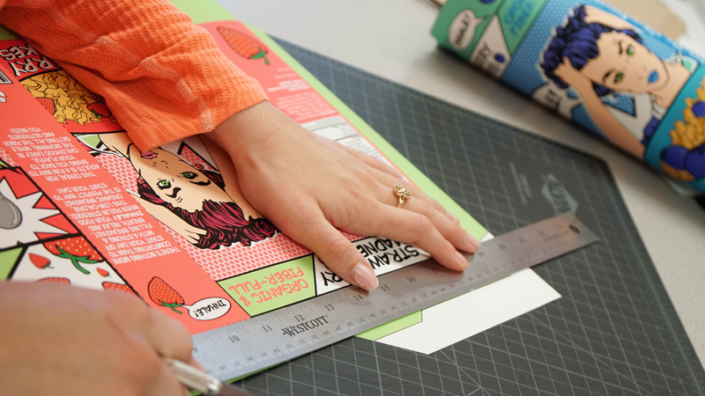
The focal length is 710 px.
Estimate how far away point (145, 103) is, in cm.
61.2
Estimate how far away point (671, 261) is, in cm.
83.0
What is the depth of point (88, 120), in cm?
58.9
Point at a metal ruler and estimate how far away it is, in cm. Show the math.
Location: (380, 302)
Endpoints: (200, 362), (591, 231)
Size in the image = sqrt((591 - 200)**2 + (362 - 231)**2) = 412 px
True size ~ 33.0 cm
Depth = focal length * true size / size in the image = 710 * 33.0 / 412 = 56.9 cm
